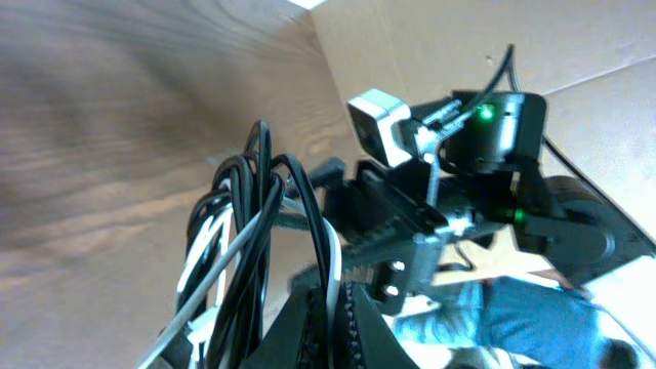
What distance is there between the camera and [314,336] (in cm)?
7.5

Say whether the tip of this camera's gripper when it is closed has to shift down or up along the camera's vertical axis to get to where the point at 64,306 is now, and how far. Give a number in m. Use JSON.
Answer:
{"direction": "down", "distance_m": 0.059}

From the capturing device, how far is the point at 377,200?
0.232 metres

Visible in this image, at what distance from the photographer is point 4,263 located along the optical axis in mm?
229

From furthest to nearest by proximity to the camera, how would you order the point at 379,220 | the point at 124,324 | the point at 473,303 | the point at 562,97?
the point at 473,303 > the point at 562,97 > the point at 124,324 > the point at 379,220

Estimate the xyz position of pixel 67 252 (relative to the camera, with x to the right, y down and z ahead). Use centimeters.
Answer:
(-21.0, 5.4, 26.2)

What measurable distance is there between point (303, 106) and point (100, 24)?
1.302 feet

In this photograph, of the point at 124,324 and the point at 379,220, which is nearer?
the point at 379,220

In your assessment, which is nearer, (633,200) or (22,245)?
(22,245)

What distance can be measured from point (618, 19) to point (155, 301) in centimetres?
90.6

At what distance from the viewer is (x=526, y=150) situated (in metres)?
0.250

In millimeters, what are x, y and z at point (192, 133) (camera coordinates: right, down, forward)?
(-170, -63, 409)

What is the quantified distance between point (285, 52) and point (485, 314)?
5.058 ft

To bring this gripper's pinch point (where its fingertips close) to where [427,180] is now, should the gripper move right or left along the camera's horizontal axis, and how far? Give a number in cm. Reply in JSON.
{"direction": "right", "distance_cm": 6.5}

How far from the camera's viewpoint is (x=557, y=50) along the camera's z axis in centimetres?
68.8

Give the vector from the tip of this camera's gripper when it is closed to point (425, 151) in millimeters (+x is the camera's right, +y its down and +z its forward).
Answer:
(60, -55, 112)

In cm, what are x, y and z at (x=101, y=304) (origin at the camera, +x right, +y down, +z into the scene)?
(-18.9, 10.0, 27.3)

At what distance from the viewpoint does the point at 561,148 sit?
0.734 meters

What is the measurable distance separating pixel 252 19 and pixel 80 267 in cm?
50.4

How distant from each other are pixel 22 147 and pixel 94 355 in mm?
172

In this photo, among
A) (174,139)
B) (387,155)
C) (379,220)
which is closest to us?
(387,155)

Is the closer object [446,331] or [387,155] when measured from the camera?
[387,155]

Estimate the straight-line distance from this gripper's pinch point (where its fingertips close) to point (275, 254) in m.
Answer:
0.403

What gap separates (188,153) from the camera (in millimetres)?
394

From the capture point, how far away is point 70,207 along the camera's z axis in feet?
0.892

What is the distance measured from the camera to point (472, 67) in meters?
0.756

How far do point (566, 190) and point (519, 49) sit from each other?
0.596m
